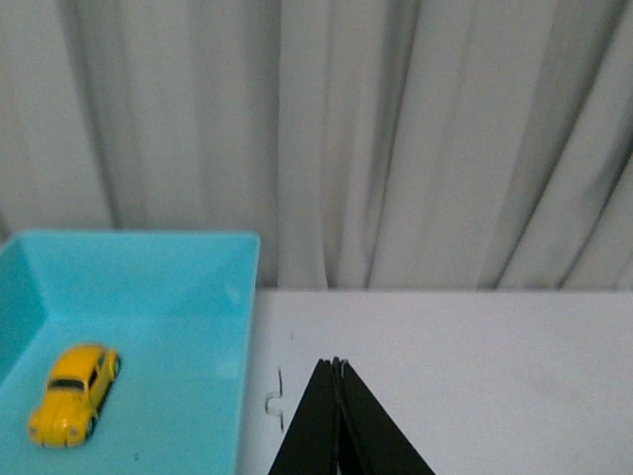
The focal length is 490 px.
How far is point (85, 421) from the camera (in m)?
0.385
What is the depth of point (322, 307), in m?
0.552
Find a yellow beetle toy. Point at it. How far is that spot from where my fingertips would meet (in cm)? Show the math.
Where the fingertips would meet: at (322, 363), depth ≈ 10.2 cm
Yellow beetle toy: at (72, 393), depth ≈ 39.3 cm
Ahead = object depth - fingertip depth = 39.3 - 10.2 = 29.1 cm
Right of the fingertips ≈ -17.5 cm
Down from the fingertips ≈ 8.6 cm
Distance = √(ahead² + right² + down²) = √(29.1² + (-17.5)² + 8.6²) = 35.0 cm
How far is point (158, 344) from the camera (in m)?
0.493
